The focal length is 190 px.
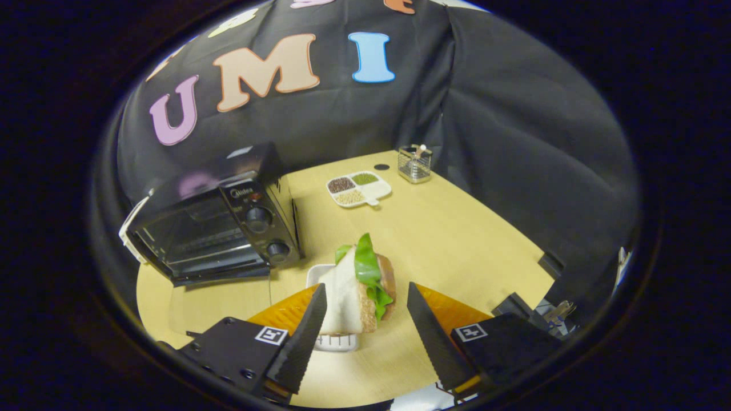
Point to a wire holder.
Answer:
[415,163]

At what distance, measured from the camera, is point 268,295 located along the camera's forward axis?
250 mm

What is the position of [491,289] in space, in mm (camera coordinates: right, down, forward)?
(224, 160, 262)

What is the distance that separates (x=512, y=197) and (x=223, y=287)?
3.190 feet

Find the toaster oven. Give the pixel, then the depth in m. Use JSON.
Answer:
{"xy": [214, 223], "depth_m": 0.314}

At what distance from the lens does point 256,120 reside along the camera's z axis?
1.558ft

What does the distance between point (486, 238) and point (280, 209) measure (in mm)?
418

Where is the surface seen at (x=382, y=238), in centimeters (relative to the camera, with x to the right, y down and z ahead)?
(2.6, 5.8, 36.8)

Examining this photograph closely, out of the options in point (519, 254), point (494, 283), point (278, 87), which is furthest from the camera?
point (278, 87)

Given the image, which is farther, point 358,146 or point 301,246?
point 358,146

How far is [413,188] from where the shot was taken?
0.522 meters

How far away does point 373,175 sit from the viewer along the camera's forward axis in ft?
1.870

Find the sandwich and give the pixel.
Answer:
[361, 288]

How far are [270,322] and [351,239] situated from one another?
0.290m

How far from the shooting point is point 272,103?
0.457 metres

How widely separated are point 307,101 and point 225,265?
1.984 feet

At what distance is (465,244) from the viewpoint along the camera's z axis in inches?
13.93

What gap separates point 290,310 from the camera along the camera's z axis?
0.094m

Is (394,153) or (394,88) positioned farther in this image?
(394,153)

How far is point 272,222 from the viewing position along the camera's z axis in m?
0.239
